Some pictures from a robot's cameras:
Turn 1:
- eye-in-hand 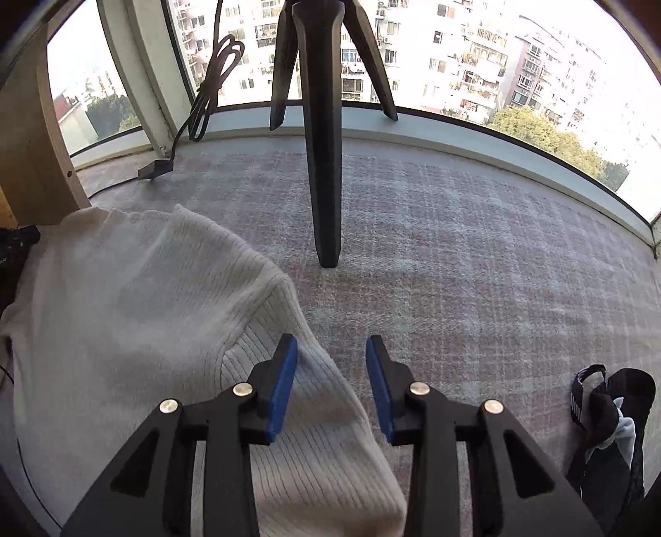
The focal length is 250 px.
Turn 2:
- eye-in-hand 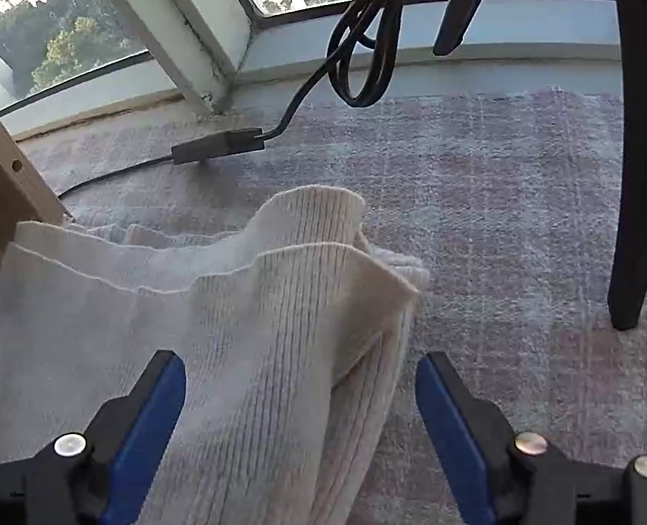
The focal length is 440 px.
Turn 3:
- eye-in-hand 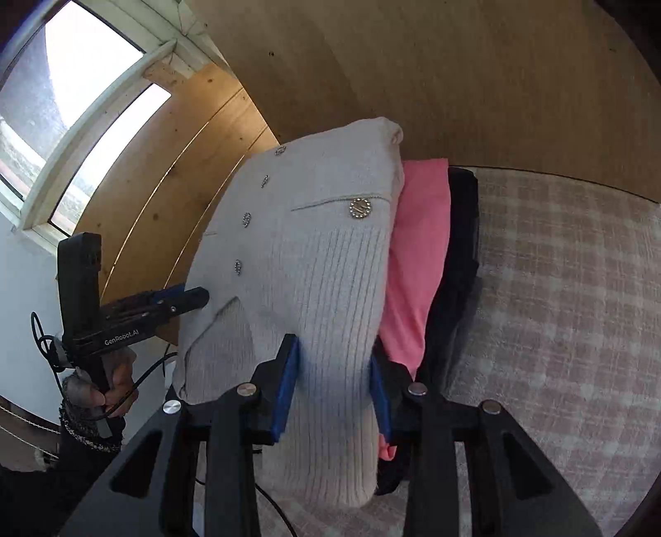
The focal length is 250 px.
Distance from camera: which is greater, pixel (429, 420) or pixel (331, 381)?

Pixel (331, 381)

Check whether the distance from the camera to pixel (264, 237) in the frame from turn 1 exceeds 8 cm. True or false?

True

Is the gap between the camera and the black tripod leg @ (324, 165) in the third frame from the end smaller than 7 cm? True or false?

False

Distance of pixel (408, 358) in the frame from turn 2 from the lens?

15.9 cm

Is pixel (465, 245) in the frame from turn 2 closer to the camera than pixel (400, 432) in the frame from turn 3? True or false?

False

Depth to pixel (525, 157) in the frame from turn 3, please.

18.3 cm

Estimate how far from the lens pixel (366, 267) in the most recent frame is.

10.9 cm

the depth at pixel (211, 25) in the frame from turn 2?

23.3 cm

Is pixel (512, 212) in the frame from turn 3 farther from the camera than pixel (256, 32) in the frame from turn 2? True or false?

False

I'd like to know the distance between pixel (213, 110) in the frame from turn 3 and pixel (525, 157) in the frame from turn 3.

46.3 cm

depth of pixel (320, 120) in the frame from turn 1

10.6 cm

